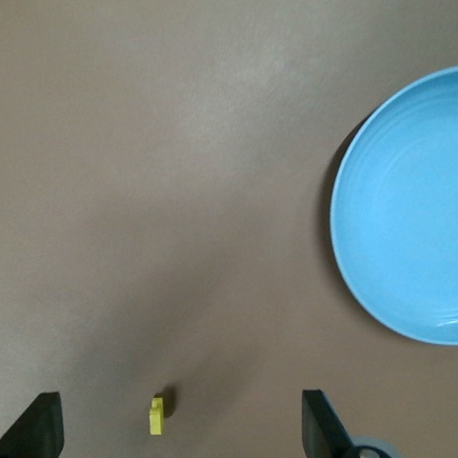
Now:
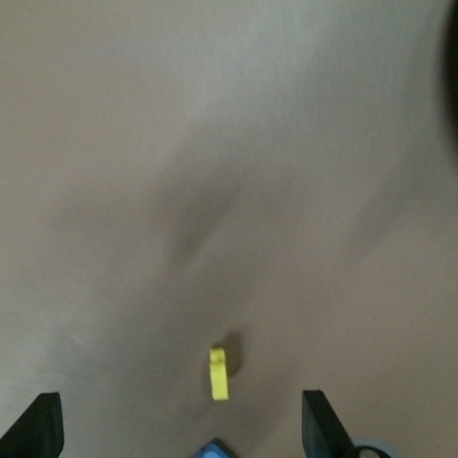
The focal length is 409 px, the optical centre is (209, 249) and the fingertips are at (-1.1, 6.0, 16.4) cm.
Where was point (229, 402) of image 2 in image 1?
[162, 437]
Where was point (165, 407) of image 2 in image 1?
[117, 438]
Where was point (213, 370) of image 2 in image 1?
[152, 413]
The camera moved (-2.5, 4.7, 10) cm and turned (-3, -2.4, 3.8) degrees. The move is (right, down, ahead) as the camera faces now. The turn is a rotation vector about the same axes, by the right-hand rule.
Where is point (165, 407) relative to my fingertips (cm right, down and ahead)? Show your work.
In image 1: (117, 438)
Lens distortion: small
Without the rotation = (117, 438) rotated by (3, 2.4, -3.8) degrees = (148, 416)
Parallax in x = 148 - 165 = -17 px
Pixels from centre = 148 - 209 = -61 px
Depth = (focal length * move right - pixels from centre * move ahead) / parallax = (409 * (-2.5) - (-61) * 10) / (-17) = (-1022.5 - (-610)) / (-17) = -412.5 / (-17) = 24.3 cm
Right of the camera = (x - centre x) * depth / focal length = (165 - 209) * 24.3 / 409 = -2.6 cm
Down from the camera = (y - centre y) * depth / focal length = (407 - 249) * 24.3 / 409 = 9.4 cm
Offset = (right, down, depth) - fingertips = (-2.6, 9.4, 24.3) - (-1.1, 6.0, 16.4) = (-1.5, 3.4, 7.9) cm
Would closing now pinch that exact spot? no
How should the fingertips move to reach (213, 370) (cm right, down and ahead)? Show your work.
In image 1: (152, 413)
Lens distortion: small
Without the rotation = (152, 413) rotated by (3, 2.4, -3.8) degrees = (180, 391)
Parallax in x = 180 - 213 = -33 px
Pixels from centre = 180 - 209 = -29 px
Depth = (focal length * move right - pixels from centre * move ahead) / parallax = (409 * (-2.5) - (-29) * 10) / (-33) = (-1022.5 - (-290)) / (-33) = -732.5 / (-33) = 22.2 cm
Right of the camera = (x - centre x) * depth / focal length = (213 - 209) * 22.2 / 409 = 0.2 cm
Down from the camera = (y - centre y) * depth / focal length = (370 - 249) * 22.2 / 409 = 6.6 cm
Offset = (right, down, depth) - fingertips = (0.2, 6.6, 22.2) - (-1.1, 6.0, 16.4) = (1.3, 0.6, 5.8) cm
Would closing now pinch that exact spot? no
